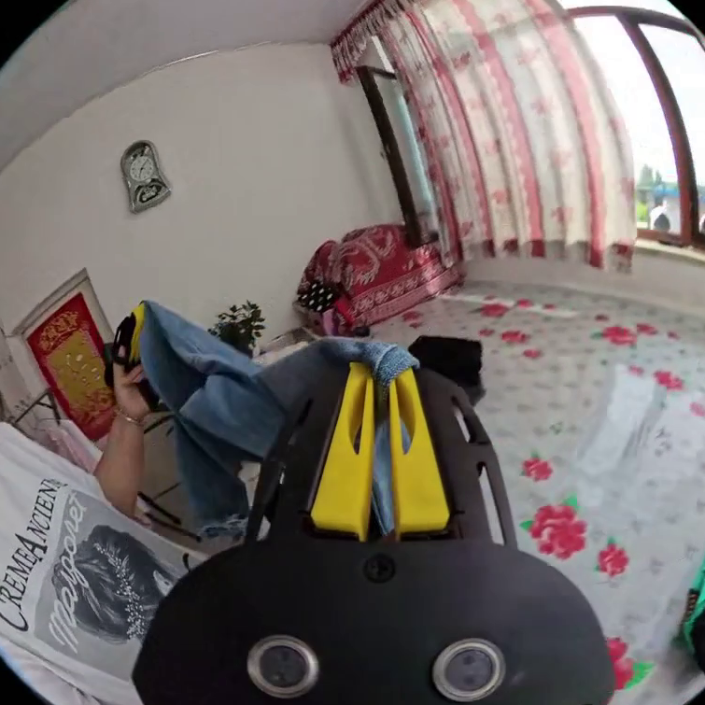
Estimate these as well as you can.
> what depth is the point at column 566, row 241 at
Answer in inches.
50.2 in
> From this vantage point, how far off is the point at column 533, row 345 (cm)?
114.5 cm
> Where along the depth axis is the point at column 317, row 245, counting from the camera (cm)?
222.6 cm
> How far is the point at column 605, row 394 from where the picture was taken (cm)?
70.6 cm
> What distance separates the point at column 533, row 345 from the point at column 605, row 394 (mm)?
484 mm
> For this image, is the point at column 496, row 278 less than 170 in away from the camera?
Yes
